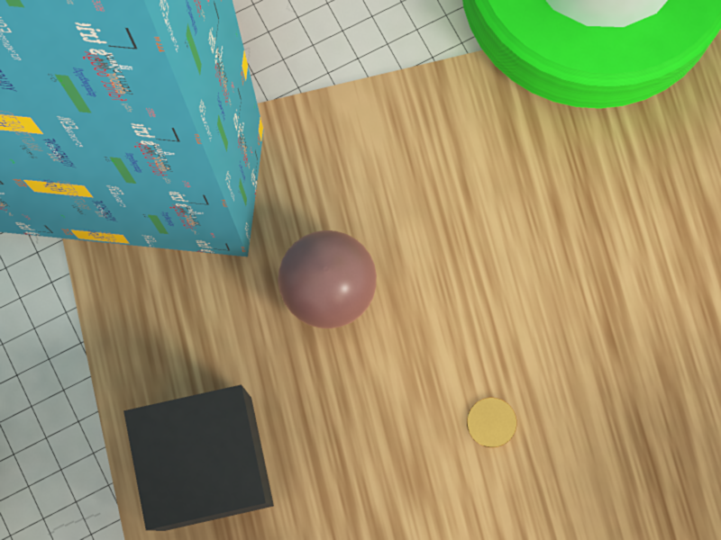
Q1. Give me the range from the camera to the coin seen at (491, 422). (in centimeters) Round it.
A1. 52

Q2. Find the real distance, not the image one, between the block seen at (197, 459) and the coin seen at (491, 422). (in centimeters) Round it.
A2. 12

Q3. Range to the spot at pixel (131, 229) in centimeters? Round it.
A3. 51

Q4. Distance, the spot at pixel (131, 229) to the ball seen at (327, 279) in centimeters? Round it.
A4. 8

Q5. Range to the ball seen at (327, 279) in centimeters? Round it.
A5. 49

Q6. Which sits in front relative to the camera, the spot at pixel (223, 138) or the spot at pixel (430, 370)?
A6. spot at pixel (223, 138)

